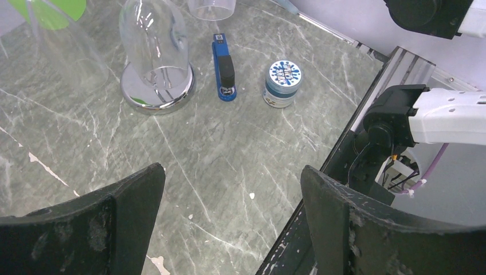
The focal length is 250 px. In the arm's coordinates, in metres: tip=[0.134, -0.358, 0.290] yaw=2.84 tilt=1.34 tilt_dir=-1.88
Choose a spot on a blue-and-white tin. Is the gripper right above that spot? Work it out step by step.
Blue-and-white tin: pixel (284, 74)
Going straight down, the gripper lands at: (226, 225)
Error right in the picture ≈ 0.092 m
Error up in the picture ≈ 0.250 m
Picture right, in the arm's axes = (cos(yaw), sin(yaw)) = (cos(2.84), sin(2.84)) = (-0.955, 0.297)
Picture up, in the arm's axes = (-sin(yaw), cos(yaw)) = (-0.297, -0.955)
Move = error right · picture right + error up · picture up = 0.092 · (-0.955, 0.297) + 0.250 · (-0.297, -0.955) = (-0.162, -0.211) m
Goal = tip + move = (0.134, -0.358) + (-0.162, -0.211) = (-0.028, -0.569) m
Length of the move = √((-0.162)² + (-0.211)²) = 0.266 m
Lined up (within 0.02 m)? 0.266 ≥ 0.02, so no
